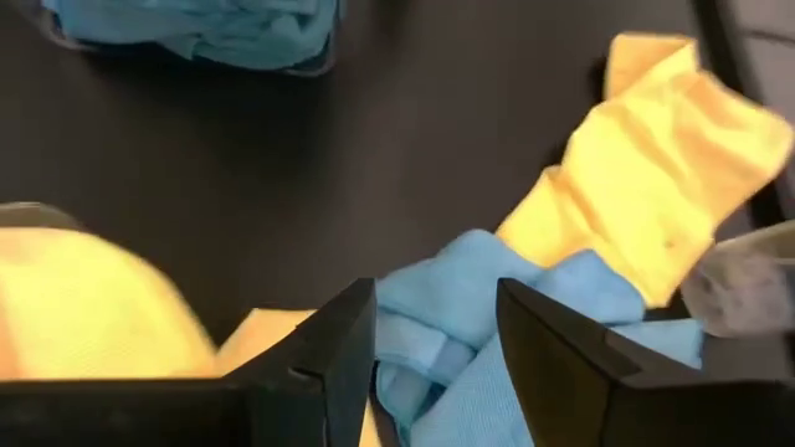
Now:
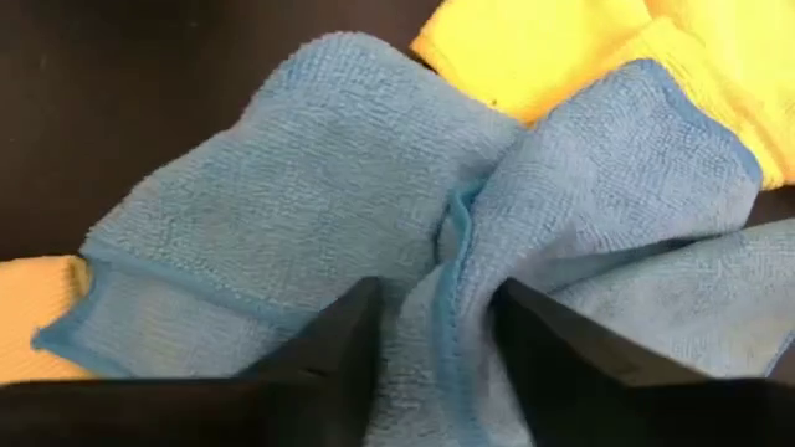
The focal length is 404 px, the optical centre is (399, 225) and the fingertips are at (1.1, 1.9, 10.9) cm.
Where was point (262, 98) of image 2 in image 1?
[448, 250]
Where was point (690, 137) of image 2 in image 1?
[612, 281]
